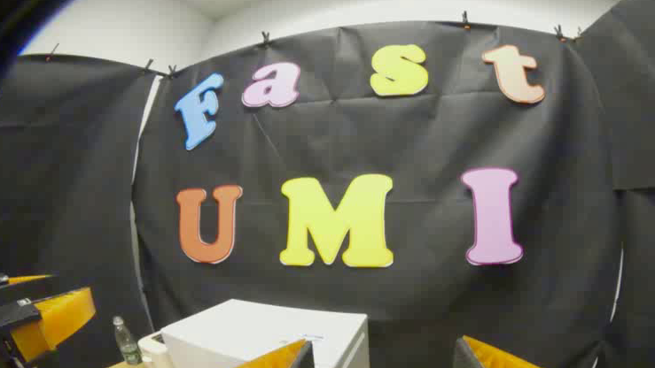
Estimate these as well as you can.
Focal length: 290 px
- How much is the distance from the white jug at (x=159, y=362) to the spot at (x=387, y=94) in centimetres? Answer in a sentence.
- Taking depth into account, the white jug at (x=159, y=362) and the spot at (x=387, y=94) are 105.9cm apart.
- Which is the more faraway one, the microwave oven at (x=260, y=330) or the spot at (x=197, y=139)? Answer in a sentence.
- Between the microwave oven at (x=260, y=330) and the spot at (x=197, y=139), the more distant from the lens is the spot at (x=197, y=139).
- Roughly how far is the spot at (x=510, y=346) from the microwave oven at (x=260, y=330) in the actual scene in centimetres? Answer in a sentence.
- The direct distance between the spot at (x=510, y=346) and the microwave oven at (x=260, y=330) works out to 70.9cm.
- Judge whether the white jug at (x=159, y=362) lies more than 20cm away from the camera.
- Yes.
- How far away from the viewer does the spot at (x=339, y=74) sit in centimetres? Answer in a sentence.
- Seen from the camera, the spot at (x=339, y=74) lies at a depth of 89.5cm.
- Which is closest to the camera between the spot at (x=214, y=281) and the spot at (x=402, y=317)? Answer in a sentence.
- Between the spot at (x=214, y=281) and the spot at (x=402, y=317), the one that comes first in depth is the spot at (x=402, y=317).
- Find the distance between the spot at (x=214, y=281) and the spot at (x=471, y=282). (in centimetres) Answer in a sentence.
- The straight-line distance between the spot at (x=214, y=281) and the spot at (x=471, y=282) is 87.0cm.
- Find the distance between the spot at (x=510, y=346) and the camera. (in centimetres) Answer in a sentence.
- The estimated depth of the spot at (x=510, y=346) from the camera is 56.1cm.
